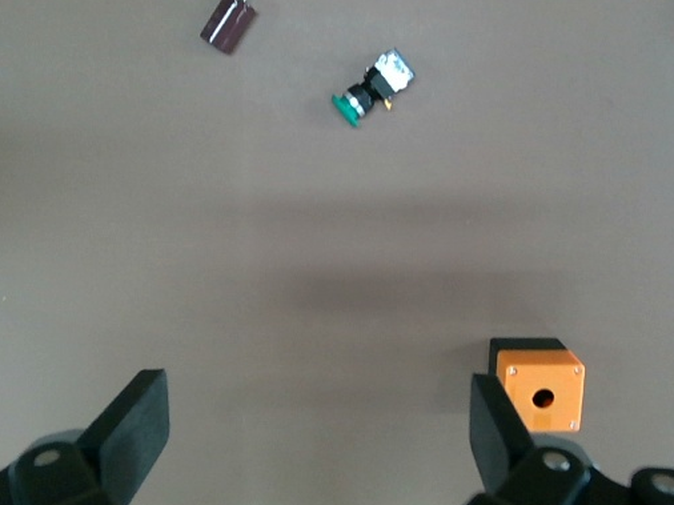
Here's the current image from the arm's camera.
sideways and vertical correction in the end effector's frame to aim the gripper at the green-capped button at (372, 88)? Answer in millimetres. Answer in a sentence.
Move 28 mm right and 124 mm up.
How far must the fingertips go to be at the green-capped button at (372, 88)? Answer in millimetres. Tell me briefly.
Something like 369 mm.
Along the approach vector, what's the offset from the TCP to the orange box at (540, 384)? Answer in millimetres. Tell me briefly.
320 mm forward.
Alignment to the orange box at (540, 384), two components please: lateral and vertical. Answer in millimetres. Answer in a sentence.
I'd say 192 mm right and 162 mm down.
